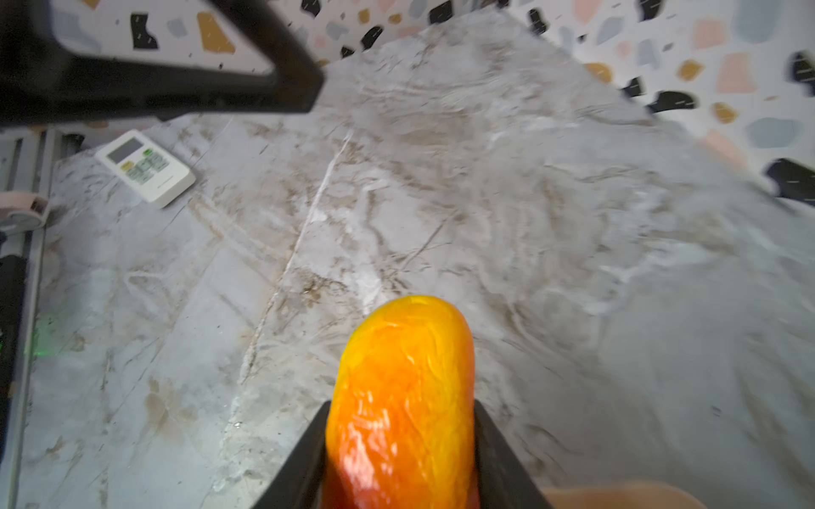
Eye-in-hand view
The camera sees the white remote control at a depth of three hundred twenty-nine millimetres.
